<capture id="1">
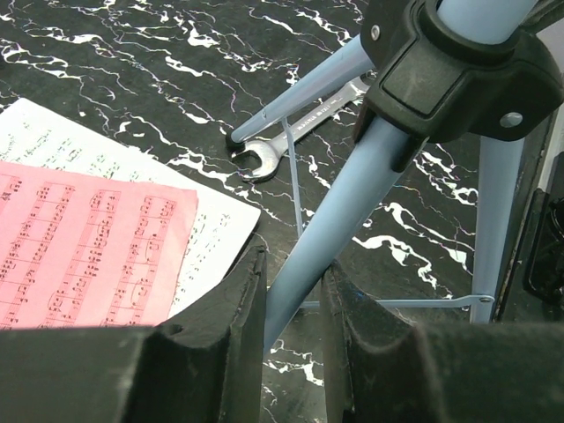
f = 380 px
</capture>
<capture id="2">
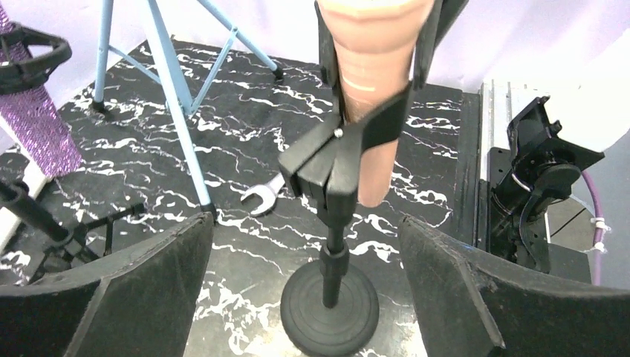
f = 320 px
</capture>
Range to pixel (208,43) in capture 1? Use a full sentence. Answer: By my estimate, pixel (208,43) in capture 1 is 489 millimetres from the camera.
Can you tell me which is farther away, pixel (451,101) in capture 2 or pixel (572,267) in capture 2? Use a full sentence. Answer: When pixel (451,101) in capture 2 and pixel (572,267) in capture 2 are compared by camera distance, the farther is pixel (451,101) in capture 2.
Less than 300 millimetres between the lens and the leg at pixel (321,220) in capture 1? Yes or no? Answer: Yes.
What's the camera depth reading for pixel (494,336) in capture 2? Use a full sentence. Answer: Measured from the camera, pixel (494,336) in capture 2 is 73 millimetres away.
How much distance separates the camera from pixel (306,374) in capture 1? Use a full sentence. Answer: From the lens, pixel (306,374) in capture 1 is about 313 millimetres away.
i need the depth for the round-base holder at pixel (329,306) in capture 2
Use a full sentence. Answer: The round-base holder at pixel (329,306) in capture 2 is at a depth of 352 millimetres.
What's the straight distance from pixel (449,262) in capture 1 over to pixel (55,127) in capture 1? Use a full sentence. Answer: The direct distance between pixel (449,262) in capture 1 and pixel (55,127) in capture 1 works out to 426 millimetres.
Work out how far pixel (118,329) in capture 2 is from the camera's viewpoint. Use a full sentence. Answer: By my estimate, pixel (118,329) in capture 2 is 77 millimetres from the camera.
